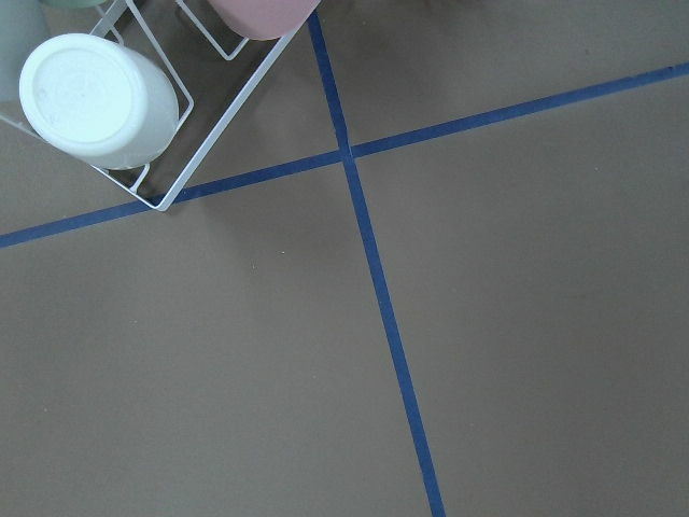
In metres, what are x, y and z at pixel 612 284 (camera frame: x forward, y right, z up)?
(0.391, 0.209, -0.019)

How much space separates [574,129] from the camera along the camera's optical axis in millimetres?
397

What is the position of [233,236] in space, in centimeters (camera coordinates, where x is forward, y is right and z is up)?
(40.0, -8.9, 1.9)

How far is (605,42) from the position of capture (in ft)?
1.312

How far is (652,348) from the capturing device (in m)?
0.388

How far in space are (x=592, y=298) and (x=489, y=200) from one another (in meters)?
0.111

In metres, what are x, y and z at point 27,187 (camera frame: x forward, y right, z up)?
(0.407, -0.259, 0.059)

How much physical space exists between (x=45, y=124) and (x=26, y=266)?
0.692 ft

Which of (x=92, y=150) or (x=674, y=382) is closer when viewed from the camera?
(x=92, y=150)

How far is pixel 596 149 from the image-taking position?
1.300 feet

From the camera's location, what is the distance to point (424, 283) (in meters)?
0.395

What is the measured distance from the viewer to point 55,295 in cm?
40.2

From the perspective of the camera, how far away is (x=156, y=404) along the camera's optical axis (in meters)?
0.396

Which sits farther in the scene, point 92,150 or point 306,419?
point 306,419

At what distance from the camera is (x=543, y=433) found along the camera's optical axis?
38.7 centimetres

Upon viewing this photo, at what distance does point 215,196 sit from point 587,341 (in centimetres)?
31.5

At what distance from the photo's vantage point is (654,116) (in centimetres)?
39.6

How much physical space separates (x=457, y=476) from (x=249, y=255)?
237 mm

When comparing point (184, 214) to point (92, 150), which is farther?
point (184, 214)

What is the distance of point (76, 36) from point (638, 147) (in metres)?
0.394

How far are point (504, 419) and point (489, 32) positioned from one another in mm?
308
